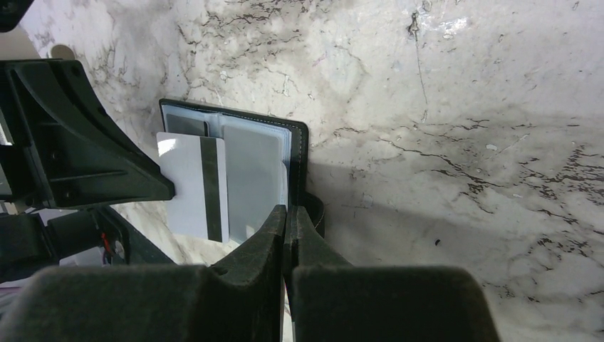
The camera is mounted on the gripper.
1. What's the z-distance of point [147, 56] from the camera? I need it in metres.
0.275 metres
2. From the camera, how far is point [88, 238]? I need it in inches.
18.4 inches
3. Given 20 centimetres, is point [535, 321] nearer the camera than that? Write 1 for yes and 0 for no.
1
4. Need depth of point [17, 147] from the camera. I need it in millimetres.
201 millimetres
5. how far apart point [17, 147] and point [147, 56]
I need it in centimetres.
12.4 centimetres
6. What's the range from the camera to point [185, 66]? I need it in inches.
9.4 inches
